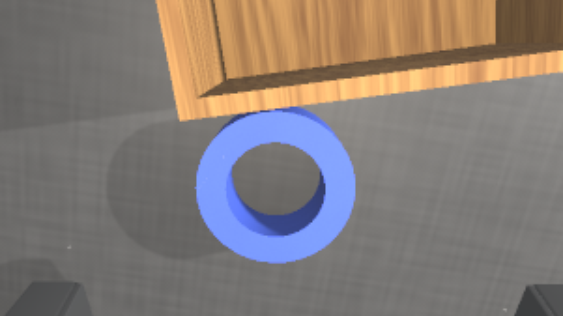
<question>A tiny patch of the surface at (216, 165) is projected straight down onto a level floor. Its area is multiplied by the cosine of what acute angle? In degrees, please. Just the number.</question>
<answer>0</answer>
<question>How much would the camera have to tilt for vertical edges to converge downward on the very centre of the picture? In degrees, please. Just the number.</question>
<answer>14</answer>
